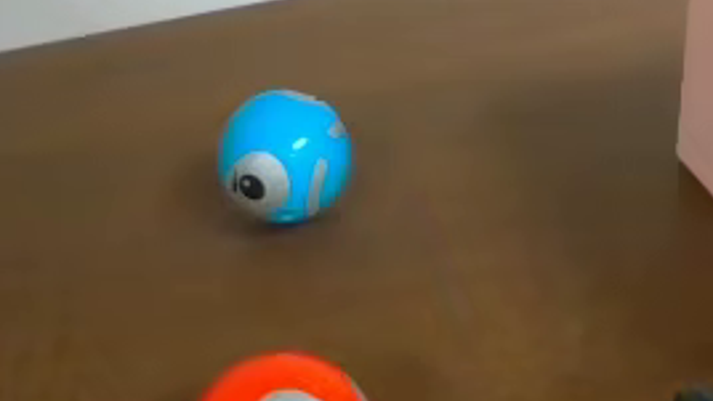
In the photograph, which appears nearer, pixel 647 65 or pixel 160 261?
pixel 160 261

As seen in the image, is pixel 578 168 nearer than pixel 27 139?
Yes

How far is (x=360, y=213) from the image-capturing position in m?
0.40

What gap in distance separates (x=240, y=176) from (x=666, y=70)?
0.779 feet

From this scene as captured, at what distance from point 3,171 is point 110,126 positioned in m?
0.07

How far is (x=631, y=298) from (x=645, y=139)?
4.27 inches

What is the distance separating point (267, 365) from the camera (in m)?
0.25

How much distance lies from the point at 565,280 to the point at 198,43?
1.045 feet

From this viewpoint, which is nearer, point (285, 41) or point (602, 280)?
point (602, 280)

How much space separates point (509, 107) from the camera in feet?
1.49

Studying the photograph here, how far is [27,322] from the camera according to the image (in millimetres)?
364

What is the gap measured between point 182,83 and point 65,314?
0.659ft

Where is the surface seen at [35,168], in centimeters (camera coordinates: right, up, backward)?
(-17.9, 1.8, -46.4)

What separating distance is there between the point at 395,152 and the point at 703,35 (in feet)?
0.49

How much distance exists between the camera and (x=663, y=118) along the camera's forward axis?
1.415 ft

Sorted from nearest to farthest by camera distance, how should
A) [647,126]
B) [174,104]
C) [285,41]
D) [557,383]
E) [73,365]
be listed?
[557,383] < [73,365] < [647,126] < [174,104] < [285,41]

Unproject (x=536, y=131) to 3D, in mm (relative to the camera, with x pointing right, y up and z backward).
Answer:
(86, 35, -434)

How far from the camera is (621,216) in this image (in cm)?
37.7

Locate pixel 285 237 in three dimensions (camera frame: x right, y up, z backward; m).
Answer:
(-0.033, -0.016, -0.391)

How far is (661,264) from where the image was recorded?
1.152 feet

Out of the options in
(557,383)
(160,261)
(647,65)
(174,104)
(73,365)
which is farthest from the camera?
(174,104)

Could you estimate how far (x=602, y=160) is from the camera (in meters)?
0.41

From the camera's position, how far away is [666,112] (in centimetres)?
43.5
